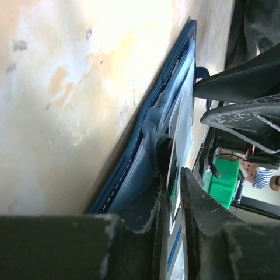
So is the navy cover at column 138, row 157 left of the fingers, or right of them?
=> My answer: left.
